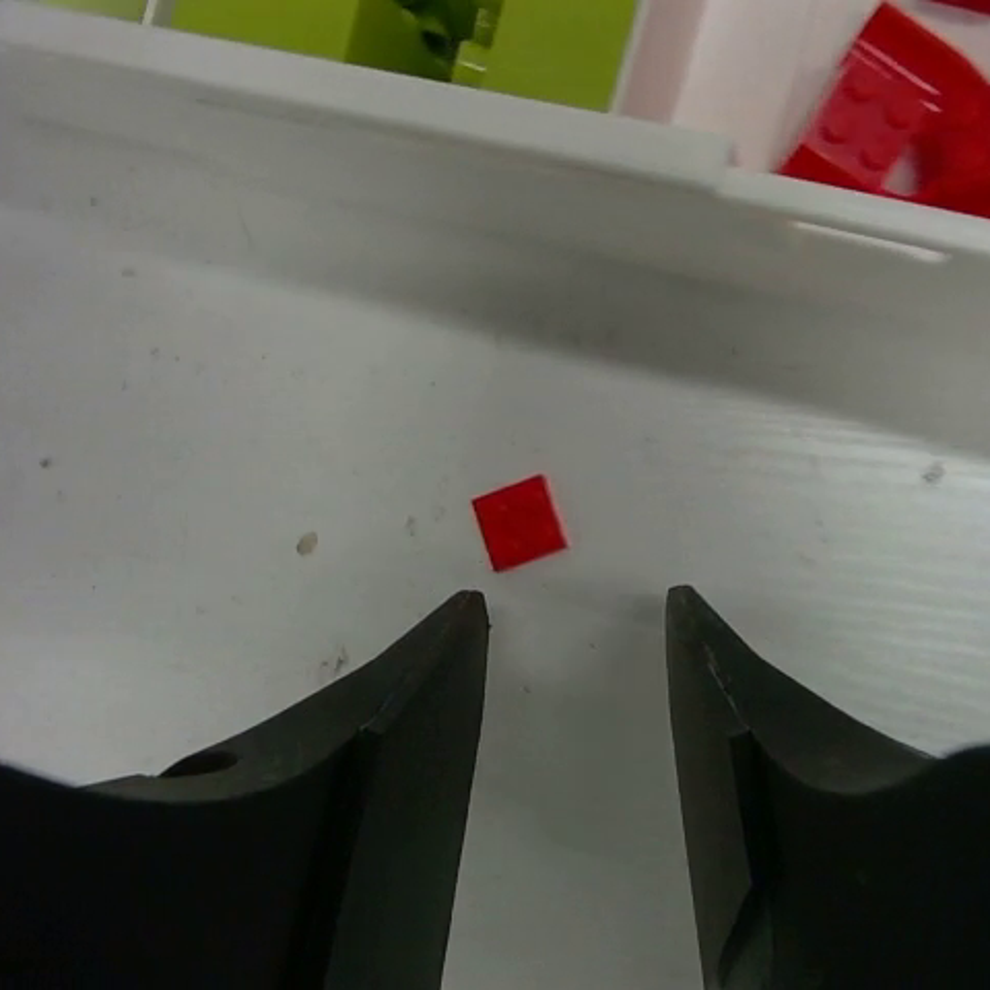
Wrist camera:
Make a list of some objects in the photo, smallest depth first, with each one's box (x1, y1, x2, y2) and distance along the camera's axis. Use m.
green lego brick: [454, 0, 639, 111], 0.122 m
red lego brick: [780, 62, 928, 192], 0.138 m
small red square: [472, 474, 567, 571], 0.168 m

